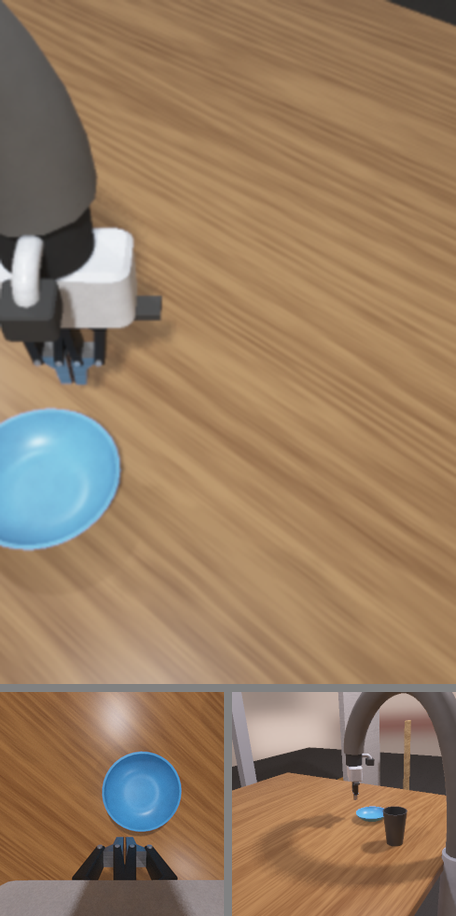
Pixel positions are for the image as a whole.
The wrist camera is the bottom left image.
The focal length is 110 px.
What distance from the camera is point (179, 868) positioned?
19.8 centimetres

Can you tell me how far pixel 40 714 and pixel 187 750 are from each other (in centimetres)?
24.3

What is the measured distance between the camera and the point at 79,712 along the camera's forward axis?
0.617 ft

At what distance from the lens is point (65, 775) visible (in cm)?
20.1

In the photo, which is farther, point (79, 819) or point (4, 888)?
point (79, 819)

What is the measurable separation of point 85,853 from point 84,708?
240 mm

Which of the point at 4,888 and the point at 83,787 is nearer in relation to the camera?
the point at 4,888

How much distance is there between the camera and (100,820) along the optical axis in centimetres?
20.3

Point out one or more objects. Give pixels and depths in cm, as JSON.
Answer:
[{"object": "bowl", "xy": [141, 791], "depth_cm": 18.7}]

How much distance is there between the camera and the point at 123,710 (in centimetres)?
18.1

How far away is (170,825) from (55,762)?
223mm

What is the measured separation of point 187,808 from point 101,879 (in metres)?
0.20

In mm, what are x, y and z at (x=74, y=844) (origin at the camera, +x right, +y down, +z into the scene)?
(-65, 72, 211)

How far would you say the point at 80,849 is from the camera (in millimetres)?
211

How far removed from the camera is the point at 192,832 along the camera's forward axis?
0.622ft

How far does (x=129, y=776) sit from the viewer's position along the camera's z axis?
186 millimetres

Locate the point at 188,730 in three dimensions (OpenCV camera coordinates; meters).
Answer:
(0.125, -0.119, 0.174)
